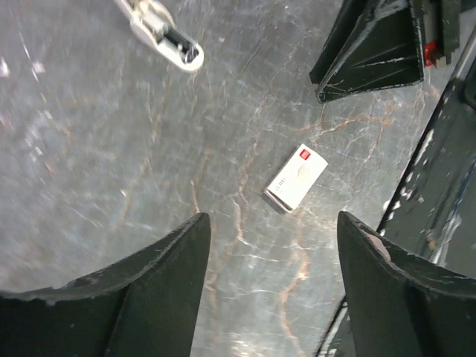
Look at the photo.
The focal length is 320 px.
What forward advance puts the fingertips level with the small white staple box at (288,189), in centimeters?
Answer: 9.1 cm
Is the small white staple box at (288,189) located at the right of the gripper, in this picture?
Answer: yes
